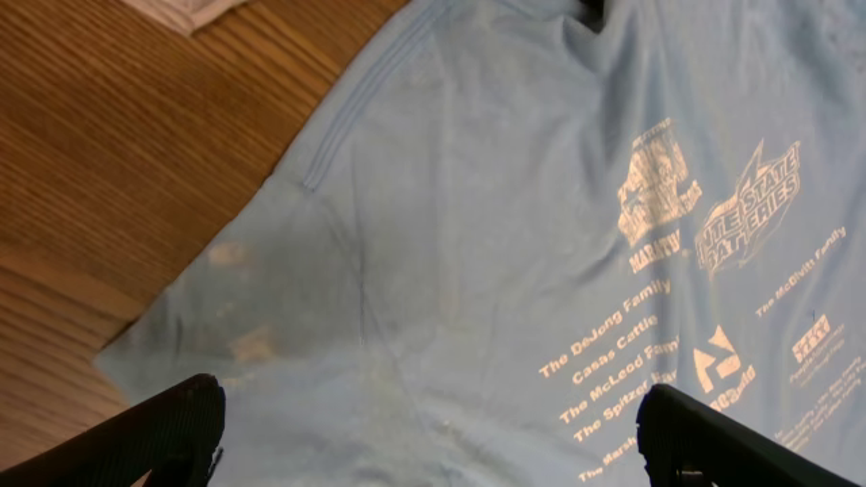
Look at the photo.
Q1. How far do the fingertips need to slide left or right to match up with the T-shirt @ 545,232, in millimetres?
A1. right: 70

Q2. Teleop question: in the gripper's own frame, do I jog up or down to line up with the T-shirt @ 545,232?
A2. down

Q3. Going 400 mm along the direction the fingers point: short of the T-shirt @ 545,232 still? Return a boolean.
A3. false

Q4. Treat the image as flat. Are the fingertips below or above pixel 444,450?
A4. above

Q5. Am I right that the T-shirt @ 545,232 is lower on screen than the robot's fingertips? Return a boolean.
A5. false

